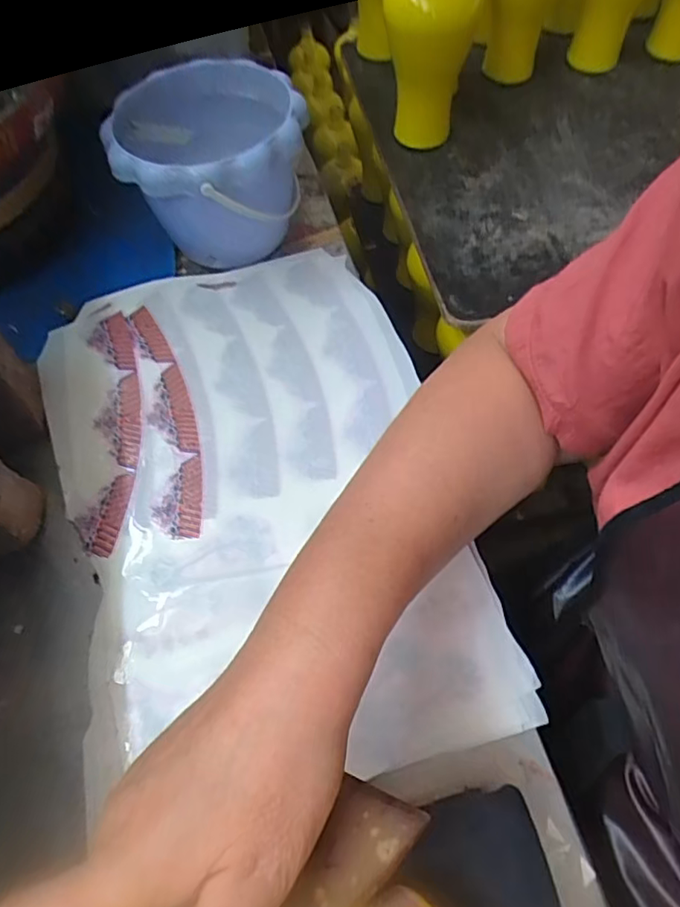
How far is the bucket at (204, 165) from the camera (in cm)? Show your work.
Edge pixels: (206, 58), (207, 269)
Physical span ≈ 17.8 cm
Span in the image = √((207 - 206)² + (269 - 58)²) = 211 px
Focal length ≈ 580 px
Distance = focal length · physical span / span in the image = 580 · 17.8 / 211 = 48.9 cm
